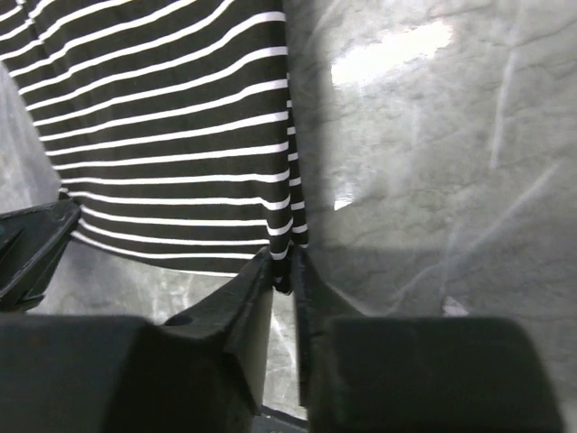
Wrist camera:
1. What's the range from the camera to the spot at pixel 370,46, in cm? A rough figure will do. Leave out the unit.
11
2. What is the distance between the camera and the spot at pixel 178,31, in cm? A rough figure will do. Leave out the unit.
14
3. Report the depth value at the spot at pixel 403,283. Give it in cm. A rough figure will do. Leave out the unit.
13
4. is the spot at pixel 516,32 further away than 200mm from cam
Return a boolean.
false
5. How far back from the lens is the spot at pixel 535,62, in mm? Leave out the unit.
87
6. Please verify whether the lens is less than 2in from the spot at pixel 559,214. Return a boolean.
false
